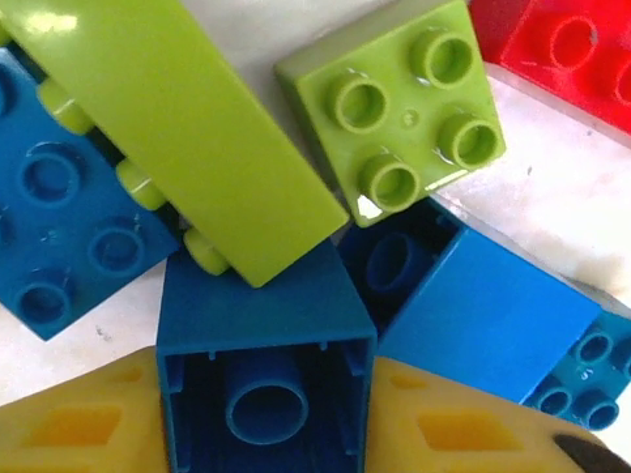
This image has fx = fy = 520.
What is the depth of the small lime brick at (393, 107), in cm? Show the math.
Actual span ≈ 3.0 cm
Edges: (320, 147), (481, 60)
Span in the image = √((481 - 320)² + (147 - 60)²) = 183 px
Depth = focal length × actual span / span in the image = 520 × 3.0 / 183 = 8.5 cm
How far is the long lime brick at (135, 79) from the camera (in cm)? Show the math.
Actual span ≈ 2.3 cm
Edges: (72, 130), (200, 28)
Span in the image = √((200 - 72)² + (130 - 28)²) = 164 px
Depth = focal length × actual span / span in the image = 520 × 2.3 / 164 = 7.3 cm
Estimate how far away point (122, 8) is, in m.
0.06
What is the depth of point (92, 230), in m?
0.09
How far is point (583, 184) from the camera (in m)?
0.12
